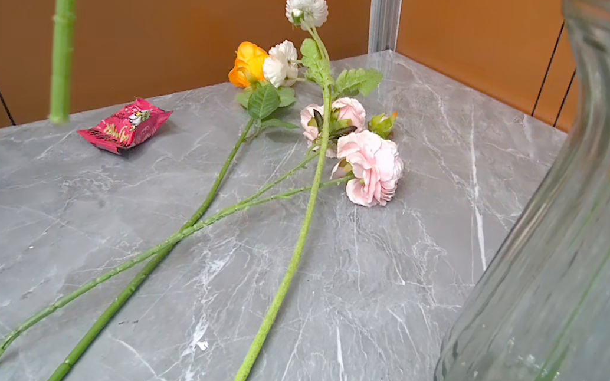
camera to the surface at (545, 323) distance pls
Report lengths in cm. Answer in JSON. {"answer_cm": 14.6}
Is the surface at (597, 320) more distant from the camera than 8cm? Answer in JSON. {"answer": true}
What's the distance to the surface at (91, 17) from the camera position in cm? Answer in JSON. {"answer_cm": 56.9}
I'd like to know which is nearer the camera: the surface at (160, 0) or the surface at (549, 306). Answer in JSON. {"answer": "surface at (549, 306)"}
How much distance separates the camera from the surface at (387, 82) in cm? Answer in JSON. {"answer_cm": 63.1}
